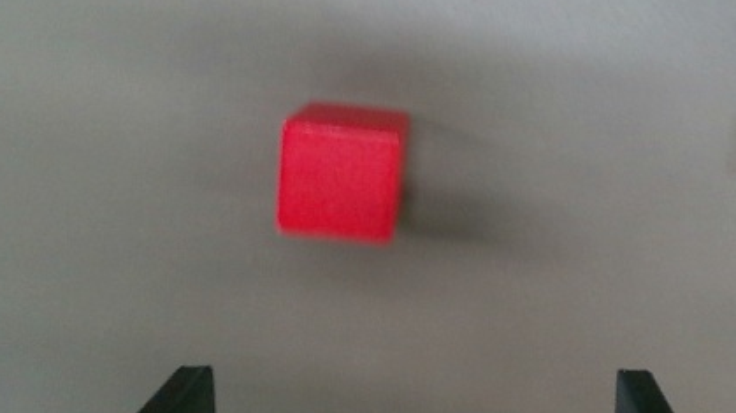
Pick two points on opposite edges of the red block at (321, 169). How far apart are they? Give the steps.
Real size: about 5.2 cm
Opposite edges: (278, 165), (402, 178)
Size in pixels = sqrt((402 - 278)^2 + (178 - 165)^2) = 125 px
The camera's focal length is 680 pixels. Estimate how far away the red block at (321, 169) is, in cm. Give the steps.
Depth = focal length * real size / size in pixels = 680 * 5.2 / 125 = 28.3 cm
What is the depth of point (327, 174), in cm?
28.4
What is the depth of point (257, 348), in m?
0.35
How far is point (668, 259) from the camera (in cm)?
34.6
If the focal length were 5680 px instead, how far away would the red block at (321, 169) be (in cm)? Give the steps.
Depth = focal length * real size / size in pixels = 5680 * 5.2 / 125 = 236.3 cm
